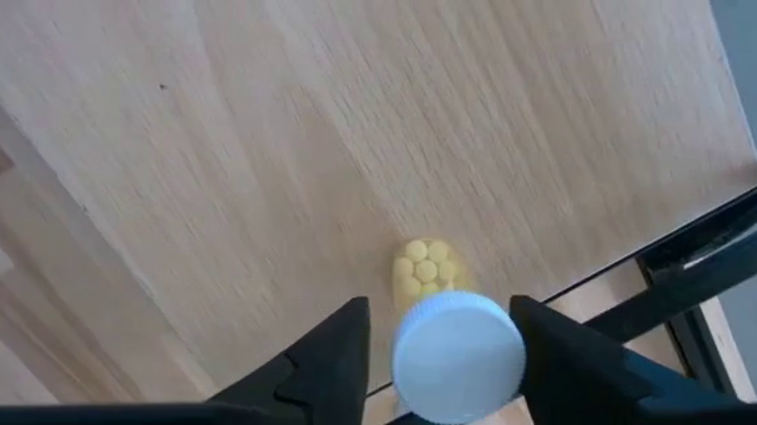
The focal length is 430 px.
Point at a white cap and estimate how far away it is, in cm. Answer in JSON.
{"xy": [457, 357], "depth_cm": 8.3}
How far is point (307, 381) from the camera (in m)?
0.064
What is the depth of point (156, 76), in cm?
12.3
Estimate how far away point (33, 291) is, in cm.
28.2
